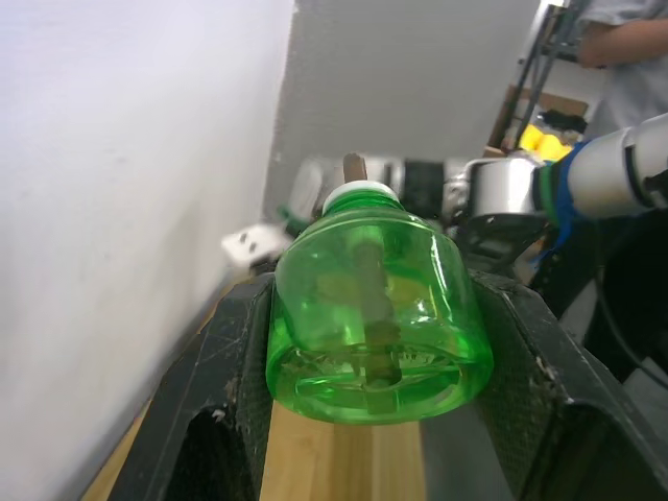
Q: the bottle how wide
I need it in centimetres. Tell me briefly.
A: Just about 4.0 cm.
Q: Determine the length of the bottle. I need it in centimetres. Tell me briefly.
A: Around 5.8 cm, longest side.
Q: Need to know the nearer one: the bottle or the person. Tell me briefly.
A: The bottle.
